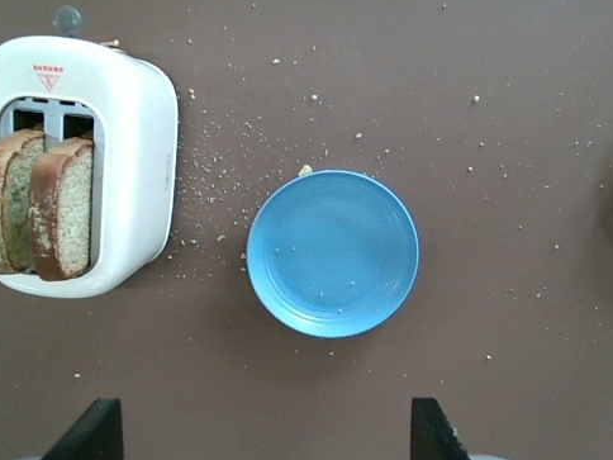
**Question:** Guess how far point column 559, row 58 is from the lens.
[a] 1170 mm [b] 548 mm
**Answer:** [b] 548 mm

**Question:** Depth to point column 0, row 146, please.
[a] 162 mm [b] 351 mm [c] 75 mm
**Answer:** [b] 351 mm

**Question:** depth of point column 237, row 313
[a] 3831 mm [b] 596 mm [c] 2061 mm [d] 1108 mm
**Answer:** [b] 596 mm

